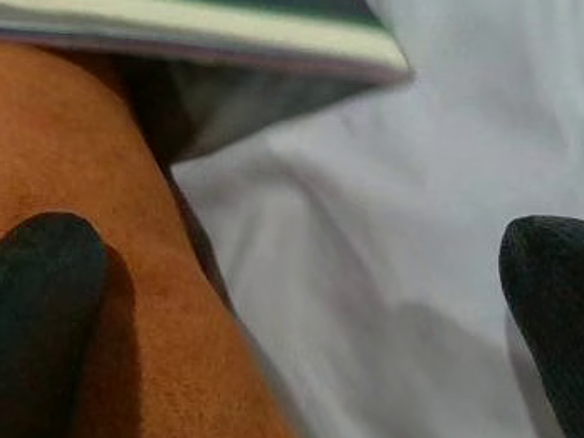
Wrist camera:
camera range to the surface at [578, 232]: 3.6 inches
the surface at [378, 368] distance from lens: 6.2 inches
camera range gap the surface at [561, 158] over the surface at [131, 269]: 2.2 inches
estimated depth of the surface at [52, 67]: 6.3 inches
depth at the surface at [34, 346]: 2.9 inches
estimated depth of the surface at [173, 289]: 4.6 inches
